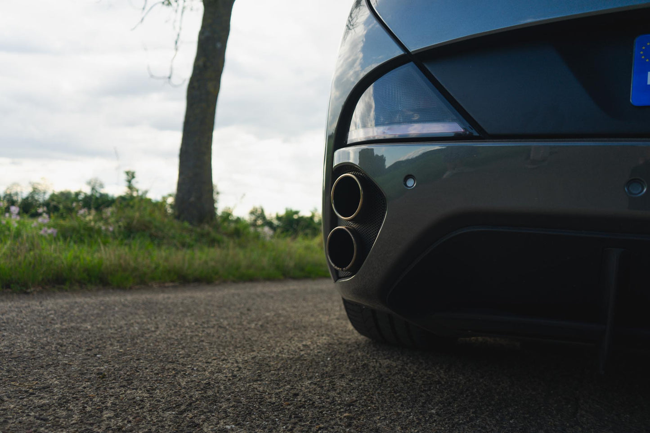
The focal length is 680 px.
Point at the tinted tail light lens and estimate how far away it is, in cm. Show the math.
Position in the image: (404, 110)
Edge pixels: (356, 109), (466, 123)
Size in the image = √((466 − 356)² + (123 − 109)²) = 111 px
Physical size ≈ 19.1 cm
Distance from the camera = focal length × physical size ÷ size in the image = 680 × 19.1 ÷ 111 = 117.0 cm
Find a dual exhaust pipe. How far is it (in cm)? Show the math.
Position in the image: (346, 212)
Edge pixels: (340, 270), (348, 173)
Size in the image = √((348 − 340)² + (270 − 173)²) = 97 px
Physical size ≈ 17.5 cm
Distance from the camera = focal length × physical size ÷ size in the image = 680 × 17.5 ÷ 97 = 122.7 cm
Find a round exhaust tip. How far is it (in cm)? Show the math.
Position in the image: (347, 196)
Edge pixels: (346, 220), (347, 173)
Size in the image = √((347 − 346)² + (220 − 173)²) = 47 px
Physical size ≈ 8.4 cm
Distance from the camera = focal length × physical size ÷ size in the image = 680 × 8.4 ÷ 47 = 121.5 cm
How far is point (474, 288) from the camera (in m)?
1.155
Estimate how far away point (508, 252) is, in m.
1.108
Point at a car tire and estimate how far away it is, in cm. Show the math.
Position in the image: (392, 329)
Edge pixels: (346, 312), (448, 345)
Size in the image = √((448 − 346)² + (345 − 312)²) = 107 px
Physical size ≈ 24.0 cm
Distance from the camera = focal length × physical size ÷ size in the image = 680 × 24.0 ÷ 107 = 152.5 cm
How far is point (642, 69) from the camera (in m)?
1.035
